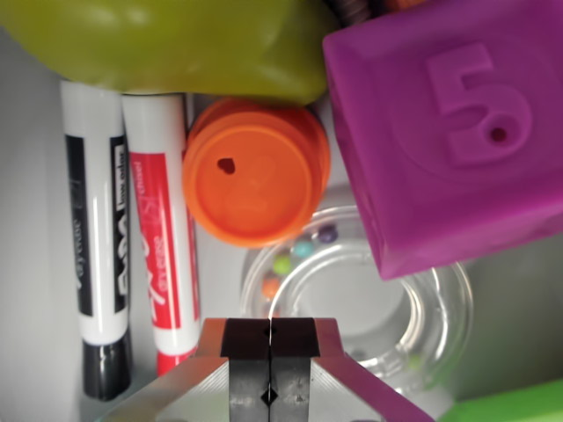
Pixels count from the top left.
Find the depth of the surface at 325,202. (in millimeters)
163 mm
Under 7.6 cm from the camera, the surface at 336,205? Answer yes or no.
No
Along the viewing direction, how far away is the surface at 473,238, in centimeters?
9.6 cm
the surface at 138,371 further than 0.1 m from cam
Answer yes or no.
Yes
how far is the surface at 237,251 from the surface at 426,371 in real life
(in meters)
0.089 m
